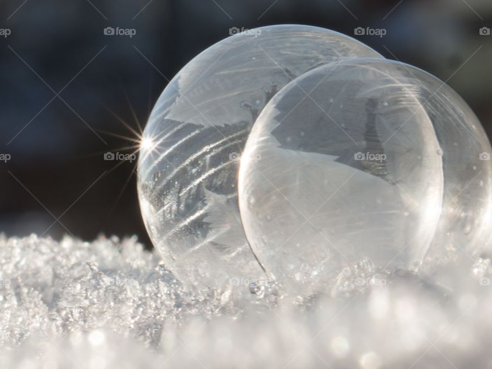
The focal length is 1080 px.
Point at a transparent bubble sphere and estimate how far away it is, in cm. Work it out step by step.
Position in the image: (218, 143)
Endpoints: (168, 265), (273, 27)
Apparent size = sqrt((273 - 168)^2 + (265 - 27)^2) = 260 px
True size ≈ 4.9 cm
Distance from the camera = focal length * true size / apparent size = 1080 * 4.9 / 260 = 20.4 cm
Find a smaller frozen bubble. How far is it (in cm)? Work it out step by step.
Position in the image: (365, 172)
Endpoints: (239, 193), (491, 150)
Apparent size = sqrt((491 - 239)^2 + (193 - 150)^2) = 256 px
True size ≈ 4.4 cm
Distance from the camera = focal length * true size / apparent size = 1080 * 4.4 / 256 = 18.6 cm
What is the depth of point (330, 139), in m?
0.184
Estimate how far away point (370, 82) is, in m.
0.190
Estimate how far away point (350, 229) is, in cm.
18.3
